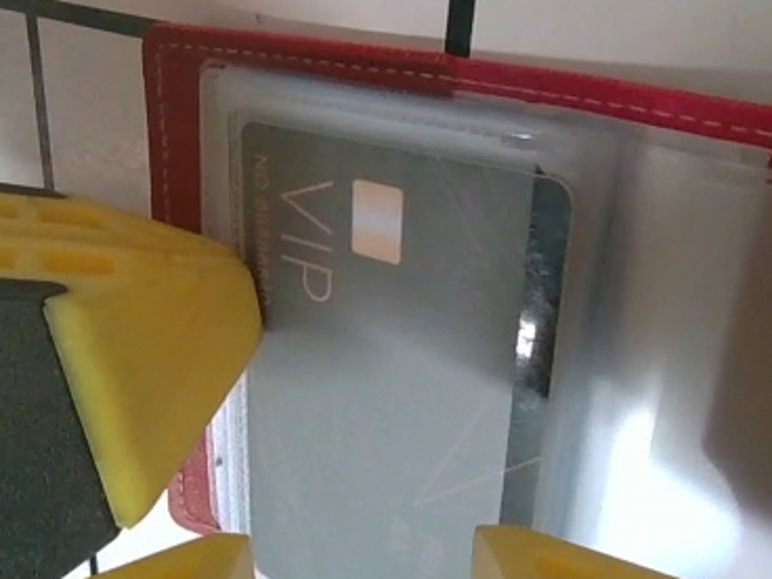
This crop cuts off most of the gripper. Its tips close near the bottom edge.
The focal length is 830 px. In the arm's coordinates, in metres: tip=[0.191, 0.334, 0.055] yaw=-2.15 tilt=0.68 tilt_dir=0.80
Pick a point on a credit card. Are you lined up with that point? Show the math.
Credit card: pixel (387, 363)
Where the gripper would land if lowered straight down: (509, 441)
Gap right in the picture ~ -0.020 m
Gap up in the picture ~ 0.007 m
Picture right, in the arm's axes = (cos(yaw), sin(yaw)) = (cos(-2.15), sin(-2.15)) = (-0.547, -0.837)
Picture up, in the arm's axes = (-sin(yaw), cos(yaw)) = (0.837, -0.547)
Move = gap right * picture right + gap up * picture up = -0.020 * (-0.547, -0.837) + 0.007 * (0.837, -0.547) = (0.017, 0.013) m
Target = tip + move = (0.191, 0.334) + (0.017, 0.013) = (0.208, 0.347) m
Length of the move = sqrt(0.017**2 + 0.013**2) = 0.021 m
Lined up (within 0.02 m)? 0.021 >= 0.02, so no
